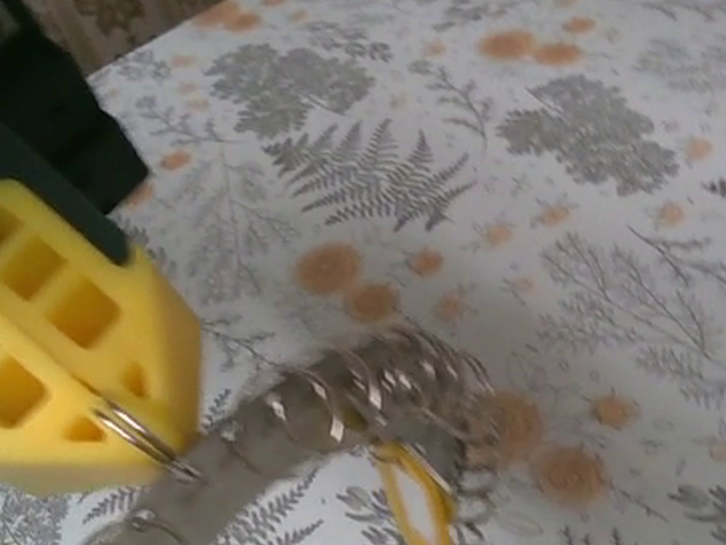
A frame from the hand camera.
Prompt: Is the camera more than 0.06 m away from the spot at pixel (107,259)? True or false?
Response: True.

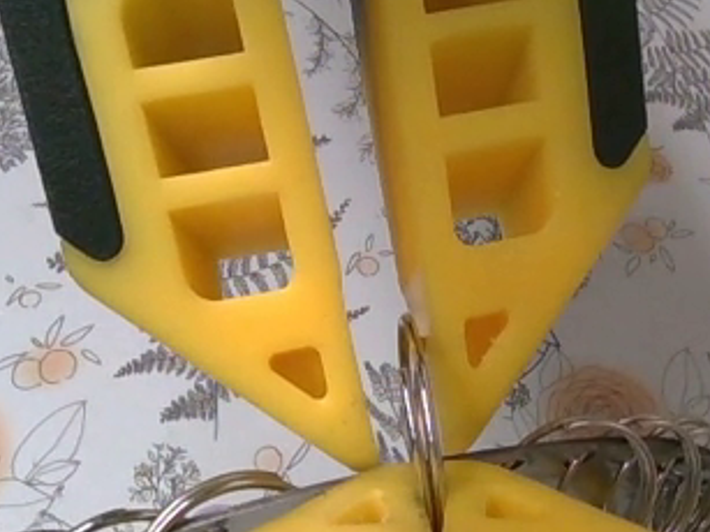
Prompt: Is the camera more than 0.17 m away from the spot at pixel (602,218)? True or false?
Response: False.

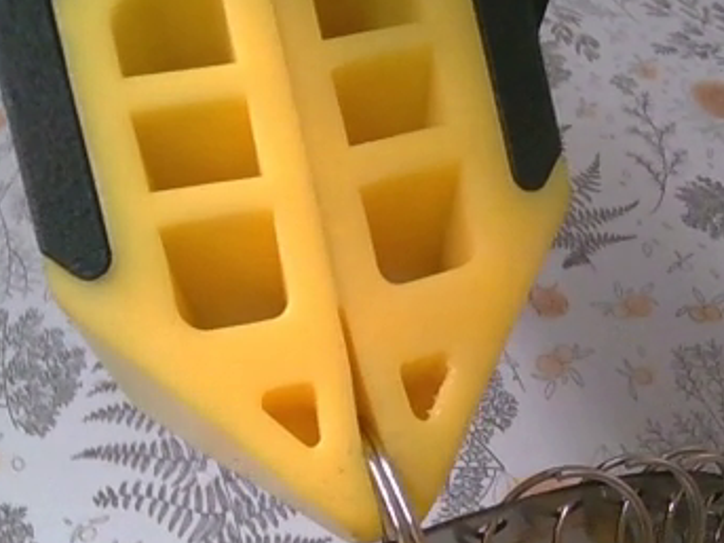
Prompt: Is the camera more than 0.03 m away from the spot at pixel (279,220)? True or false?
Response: True.

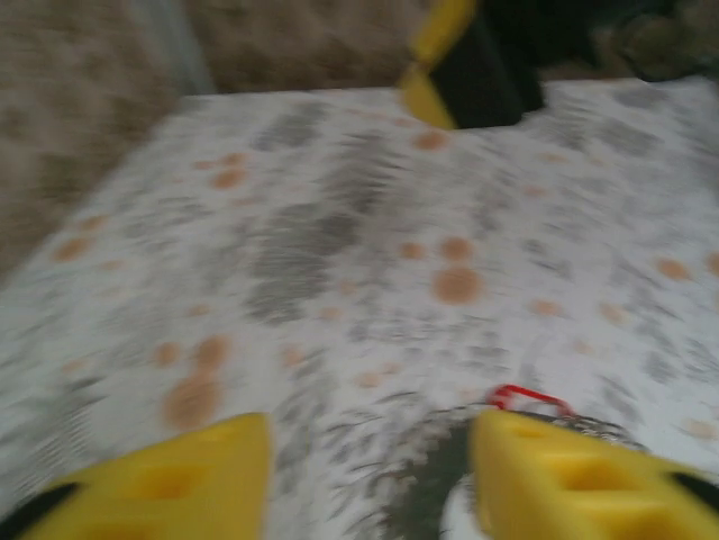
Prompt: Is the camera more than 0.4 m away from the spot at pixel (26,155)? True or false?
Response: True.

